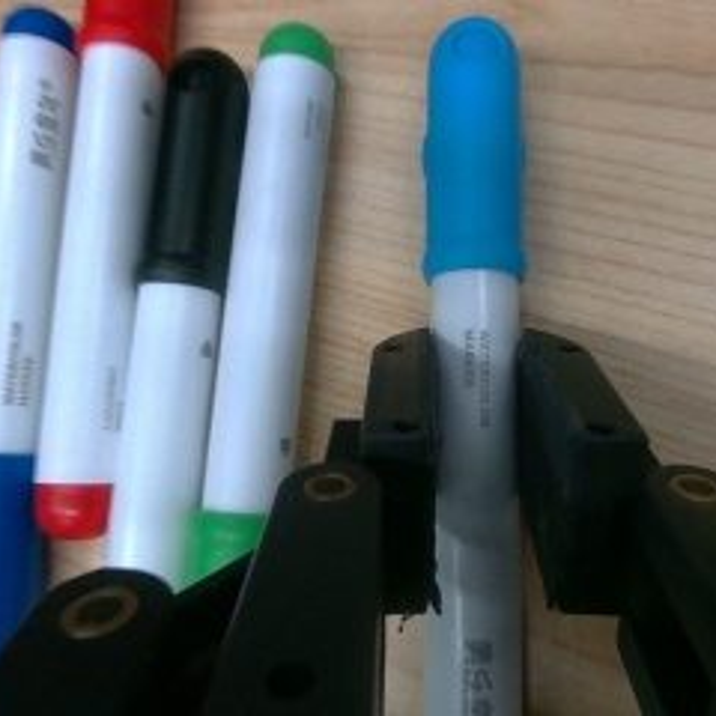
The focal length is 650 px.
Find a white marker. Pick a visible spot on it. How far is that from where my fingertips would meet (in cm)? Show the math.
Where the fingertips would meet: pixel (462, 395), depth ≈ 11.2 cm
White marker: pixel (290, 102), depth ≈ 11.6 cm
Ahead = object depth - fingertip depth = 11.6 - 11.2 = 0.4 cm
Right of the fingertips ≈ -3.0 cm
Down from the fingertips ≈ -5.2 cm
Straight-line distance = √(ahead² + right² + down²) = √(0.4² + (-3.0)² + (-5.2)²) = 6.0 cm
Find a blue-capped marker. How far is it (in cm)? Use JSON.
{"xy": [475, 156], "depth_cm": 9.3}
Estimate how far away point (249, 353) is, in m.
0.109
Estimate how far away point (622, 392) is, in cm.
11.3
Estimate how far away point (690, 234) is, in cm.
11.6
